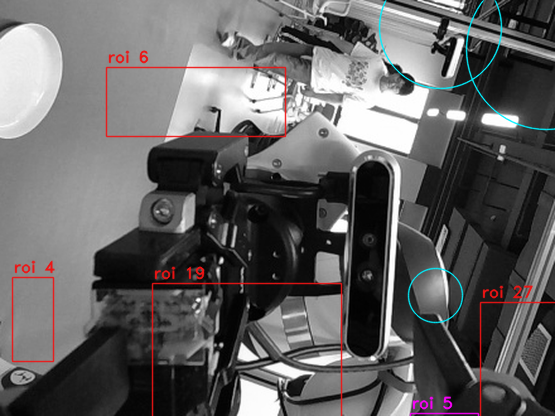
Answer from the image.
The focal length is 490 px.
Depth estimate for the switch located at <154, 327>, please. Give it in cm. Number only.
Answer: 13.3
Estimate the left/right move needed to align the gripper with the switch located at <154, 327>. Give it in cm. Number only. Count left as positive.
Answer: 3.0
